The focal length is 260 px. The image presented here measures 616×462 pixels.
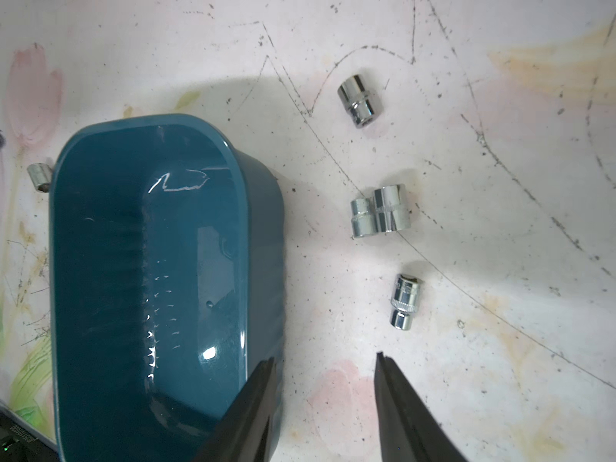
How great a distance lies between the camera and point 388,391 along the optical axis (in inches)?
3.01

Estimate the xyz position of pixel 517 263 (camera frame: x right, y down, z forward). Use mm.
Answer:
(119, 17, 141)

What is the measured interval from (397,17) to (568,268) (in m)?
0.169

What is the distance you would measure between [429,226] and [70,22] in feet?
1.306

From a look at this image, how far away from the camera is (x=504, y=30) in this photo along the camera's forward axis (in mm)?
137

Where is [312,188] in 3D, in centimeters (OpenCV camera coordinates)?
(0.4, -2.9, 18.6)

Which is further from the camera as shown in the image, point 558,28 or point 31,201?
point 31,201

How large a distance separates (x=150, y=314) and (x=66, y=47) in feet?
0.910

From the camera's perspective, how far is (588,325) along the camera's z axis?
5.13 inches

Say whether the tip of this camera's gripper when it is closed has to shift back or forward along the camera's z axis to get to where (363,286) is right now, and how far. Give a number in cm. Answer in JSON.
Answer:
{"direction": "forward", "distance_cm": 8.1}

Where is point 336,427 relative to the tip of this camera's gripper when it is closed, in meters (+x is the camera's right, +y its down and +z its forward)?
(0.015, 0.084, 0.094)

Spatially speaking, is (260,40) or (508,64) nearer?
(508,64)

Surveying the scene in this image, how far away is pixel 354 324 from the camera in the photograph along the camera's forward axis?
180 mm

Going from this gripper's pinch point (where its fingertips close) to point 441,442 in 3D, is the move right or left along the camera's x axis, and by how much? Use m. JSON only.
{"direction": "right", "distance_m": 0.025}

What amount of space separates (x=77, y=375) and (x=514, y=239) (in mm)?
318

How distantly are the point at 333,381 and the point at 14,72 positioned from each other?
478mm

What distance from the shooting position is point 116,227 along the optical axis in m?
0.230

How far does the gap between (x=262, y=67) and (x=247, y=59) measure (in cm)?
1.6

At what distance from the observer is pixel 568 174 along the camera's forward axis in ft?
0.426

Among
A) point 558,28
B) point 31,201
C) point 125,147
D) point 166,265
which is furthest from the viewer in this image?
point 31,201

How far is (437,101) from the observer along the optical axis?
15.2cm

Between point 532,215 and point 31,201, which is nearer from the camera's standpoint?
point 532,215

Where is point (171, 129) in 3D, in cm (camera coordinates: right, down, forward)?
(-7.7, -5.4, 15.1)

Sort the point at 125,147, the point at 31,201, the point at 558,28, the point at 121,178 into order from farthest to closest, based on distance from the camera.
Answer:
the point at 31,201 → the point at 121,178 → the point at 125,147 → the point at 558,28

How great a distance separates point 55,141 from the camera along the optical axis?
300 millimetres

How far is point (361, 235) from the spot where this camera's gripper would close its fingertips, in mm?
84

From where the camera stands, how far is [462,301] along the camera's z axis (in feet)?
0.503
